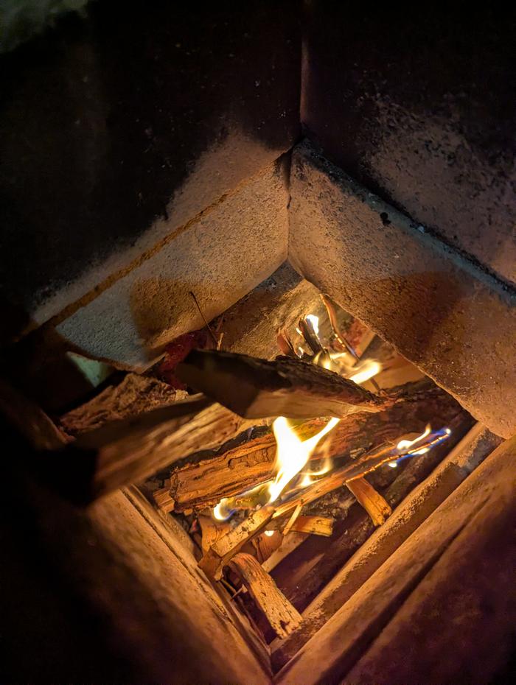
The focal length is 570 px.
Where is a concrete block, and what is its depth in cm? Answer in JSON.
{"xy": [183, 269], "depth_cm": 47.5}
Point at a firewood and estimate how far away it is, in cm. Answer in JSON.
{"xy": [344, 439], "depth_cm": 65.8}
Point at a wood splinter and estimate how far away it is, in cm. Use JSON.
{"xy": [266, 594], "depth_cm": 59.3}
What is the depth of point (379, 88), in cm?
38.3
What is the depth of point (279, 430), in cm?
61.0
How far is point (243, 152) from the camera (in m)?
0.43
